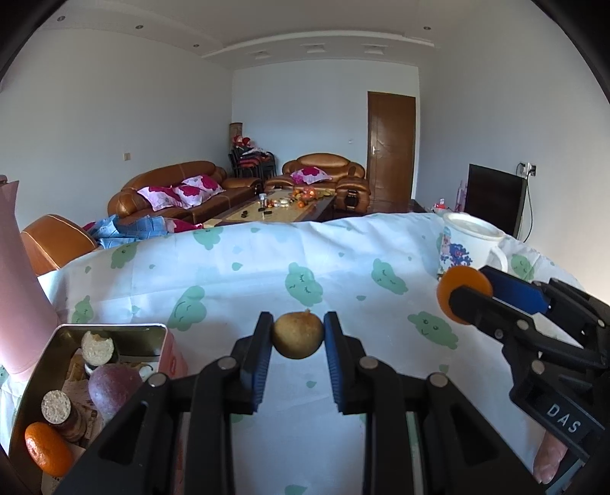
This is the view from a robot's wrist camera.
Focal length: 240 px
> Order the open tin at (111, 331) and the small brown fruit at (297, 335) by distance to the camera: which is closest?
the small brown fruit
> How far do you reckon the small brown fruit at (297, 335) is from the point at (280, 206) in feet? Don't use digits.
six feet
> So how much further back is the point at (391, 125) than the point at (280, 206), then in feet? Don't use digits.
five feet
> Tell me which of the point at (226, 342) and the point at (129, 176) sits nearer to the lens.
the point at (226, 342)
